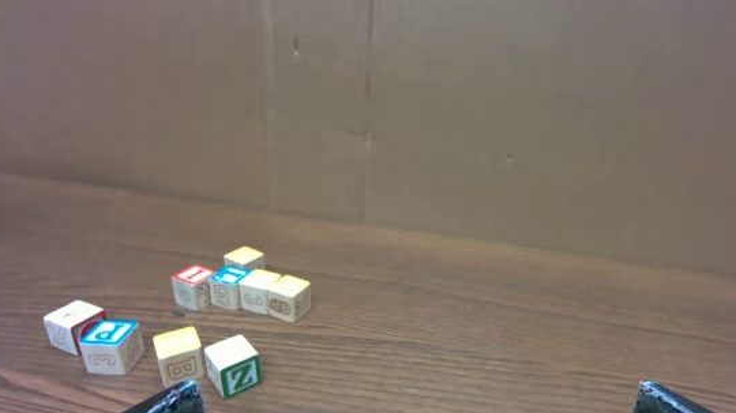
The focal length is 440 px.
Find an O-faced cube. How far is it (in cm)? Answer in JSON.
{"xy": [233, 365], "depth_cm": 32.2}
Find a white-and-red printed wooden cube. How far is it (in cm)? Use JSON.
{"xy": [191, 286], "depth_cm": 41.4}
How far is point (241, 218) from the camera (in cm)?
63.0
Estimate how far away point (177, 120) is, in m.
0.639
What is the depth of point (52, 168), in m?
0.719
